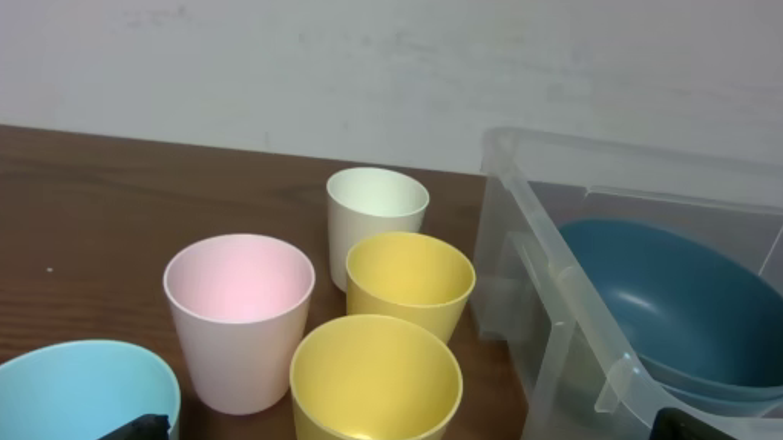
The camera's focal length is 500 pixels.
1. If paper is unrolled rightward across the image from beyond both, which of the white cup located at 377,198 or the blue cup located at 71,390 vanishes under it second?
the white cup
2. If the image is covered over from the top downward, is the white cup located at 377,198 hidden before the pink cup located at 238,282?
yes
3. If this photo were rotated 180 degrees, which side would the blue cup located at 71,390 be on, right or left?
right
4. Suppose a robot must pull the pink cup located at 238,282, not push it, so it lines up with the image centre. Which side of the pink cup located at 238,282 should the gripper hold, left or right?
right
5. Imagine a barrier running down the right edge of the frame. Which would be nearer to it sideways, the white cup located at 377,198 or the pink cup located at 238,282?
the white cup
